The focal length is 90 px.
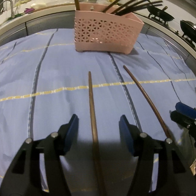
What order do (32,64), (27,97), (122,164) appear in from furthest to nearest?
(32,64) > (27,97) > (122,164)

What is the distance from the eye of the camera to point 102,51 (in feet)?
0.703

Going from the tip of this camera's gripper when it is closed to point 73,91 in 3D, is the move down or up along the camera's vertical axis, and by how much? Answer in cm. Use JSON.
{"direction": "up", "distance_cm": 4.2}

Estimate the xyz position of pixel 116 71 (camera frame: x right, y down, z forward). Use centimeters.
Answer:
(3.8, -5.5, 18.5)

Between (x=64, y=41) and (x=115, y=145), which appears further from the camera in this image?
(x=64, y=41)

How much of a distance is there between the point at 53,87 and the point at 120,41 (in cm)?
18.4

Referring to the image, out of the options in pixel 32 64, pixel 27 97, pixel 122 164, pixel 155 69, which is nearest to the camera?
pixel 122 164

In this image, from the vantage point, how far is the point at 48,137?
73 millimetres

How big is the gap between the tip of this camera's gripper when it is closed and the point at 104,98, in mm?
35

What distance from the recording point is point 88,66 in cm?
17.8

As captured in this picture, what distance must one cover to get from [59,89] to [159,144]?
153 millimetres

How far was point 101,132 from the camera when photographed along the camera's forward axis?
0.397 ft

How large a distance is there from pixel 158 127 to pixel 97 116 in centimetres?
11.3

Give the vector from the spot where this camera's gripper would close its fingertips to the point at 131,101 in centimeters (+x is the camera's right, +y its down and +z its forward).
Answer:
(5.7, -2.5, 2.3)

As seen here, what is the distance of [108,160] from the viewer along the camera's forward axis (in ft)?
0.340

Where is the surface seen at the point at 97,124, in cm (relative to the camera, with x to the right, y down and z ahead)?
(-0.1, 3.6, 12.6)

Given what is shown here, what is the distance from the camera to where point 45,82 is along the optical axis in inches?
5.64

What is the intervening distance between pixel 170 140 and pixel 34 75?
0.224 meters

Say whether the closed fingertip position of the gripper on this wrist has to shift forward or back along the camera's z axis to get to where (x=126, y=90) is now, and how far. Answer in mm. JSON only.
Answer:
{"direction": "forward", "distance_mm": 32}

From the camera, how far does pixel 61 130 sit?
8.7cm

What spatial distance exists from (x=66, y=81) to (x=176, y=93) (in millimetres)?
276

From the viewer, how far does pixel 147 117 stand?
0.144m

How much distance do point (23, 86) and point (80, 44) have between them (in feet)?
0.493

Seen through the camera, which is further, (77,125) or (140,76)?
(140,76)

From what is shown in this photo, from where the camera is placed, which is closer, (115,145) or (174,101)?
(115,145)

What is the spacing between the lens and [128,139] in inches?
3.37

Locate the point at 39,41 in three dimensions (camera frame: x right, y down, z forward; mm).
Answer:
(-187, -179, 213)
